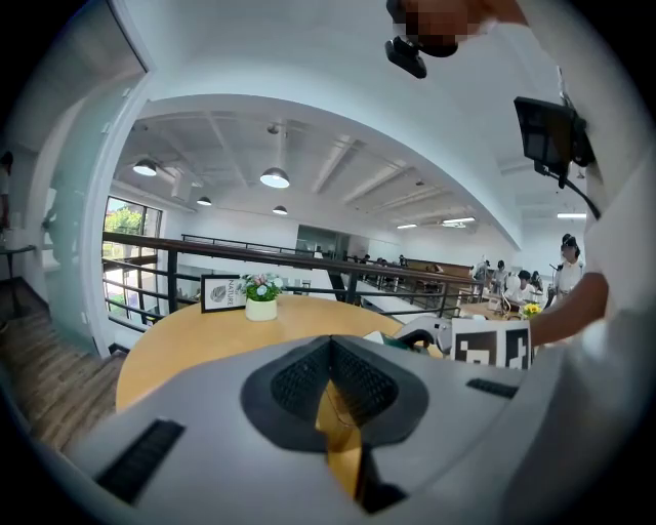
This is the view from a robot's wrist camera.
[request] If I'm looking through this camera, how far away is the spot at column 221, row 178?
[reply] 4.07 m
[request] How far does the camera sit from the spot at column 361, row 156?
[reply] 3.05 m
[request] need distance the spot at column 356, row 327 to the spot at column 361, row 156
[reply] 3.65 m
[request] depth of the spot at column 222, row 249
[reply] 0.84 m
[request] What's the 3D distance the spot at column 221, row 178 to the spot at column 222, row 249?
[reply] 5.02 m
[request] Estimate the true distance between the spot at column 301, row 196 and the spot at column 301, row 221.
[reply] 0.95 m
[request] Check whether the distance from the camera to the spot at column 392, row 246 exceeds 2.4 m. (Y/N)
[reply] Y
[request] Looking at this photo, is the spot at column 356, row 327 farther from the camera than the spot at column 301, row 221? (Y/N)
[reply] N
